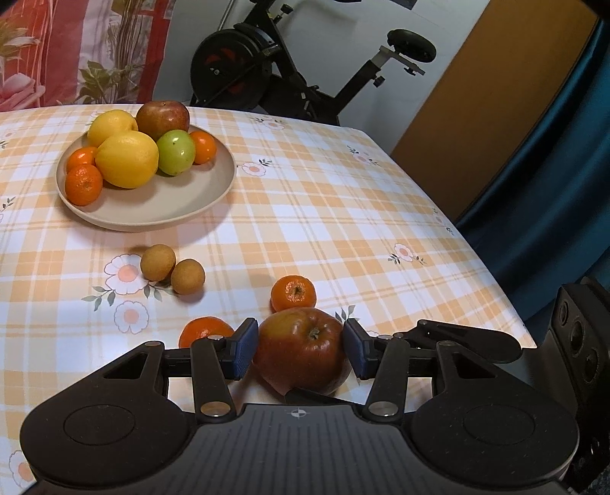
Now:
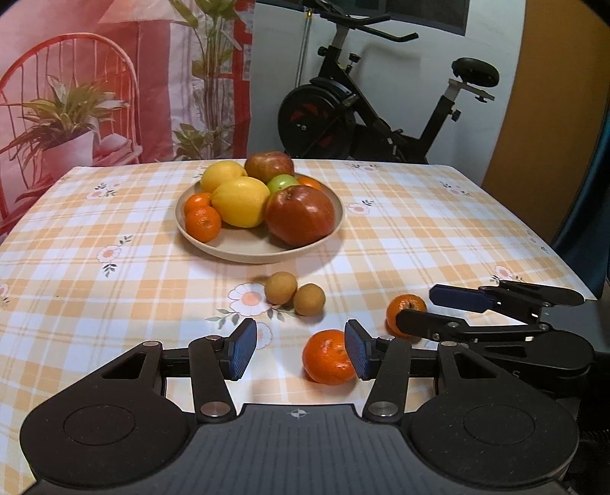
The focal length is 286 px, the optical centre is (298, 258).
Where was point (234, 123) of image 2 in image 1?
[144, 62]
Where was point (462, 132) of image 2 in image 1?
[381, 98]
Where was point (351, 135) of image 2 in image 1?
[265, 84]
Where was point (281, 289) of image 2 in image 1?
[157, 266]
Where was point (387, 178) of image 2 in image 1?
[291, 137]
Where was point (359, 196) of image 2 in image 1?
[256, 154]
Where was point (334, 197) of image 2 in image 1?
[228, 156]
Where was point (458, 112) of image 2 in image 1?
[381, 79]
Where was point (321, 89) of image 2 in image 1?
[243, 35]
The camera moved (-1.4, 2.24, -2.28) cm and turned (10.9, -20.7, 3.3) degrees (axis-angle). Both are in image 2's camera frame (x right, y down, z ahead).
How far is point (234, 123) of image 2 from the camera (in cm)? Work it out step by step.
Match in image 1: (144, 62)
Lens distortion: too large to triangulate
Estimated depth ≈ 95.5 cm
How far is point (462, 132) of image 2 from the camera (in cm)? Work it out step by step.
Match in image 1: (381, 98)
Lens distortion: too large to triangulate
Estimated depth ≈ 115.3 cm
